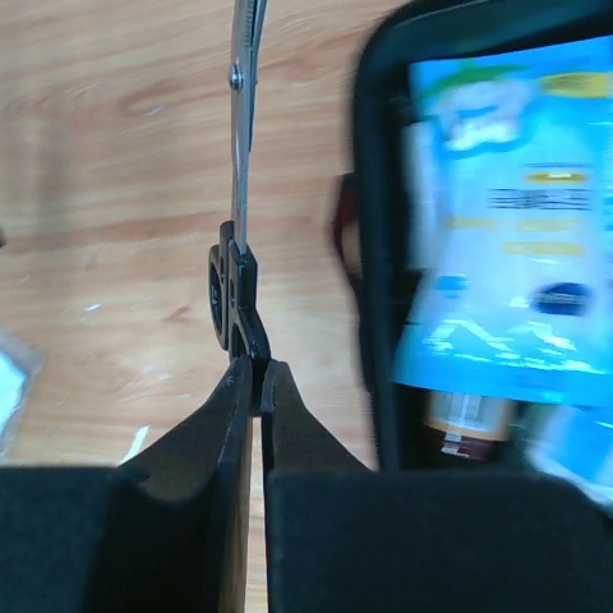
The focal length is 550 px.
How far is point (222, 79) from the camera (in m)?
0.378
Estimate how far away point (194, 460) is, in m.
0.083
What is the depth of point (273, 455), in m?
0.085
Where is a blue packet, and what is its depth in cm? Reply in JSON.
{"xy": [508, 331], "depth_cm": 25.1}
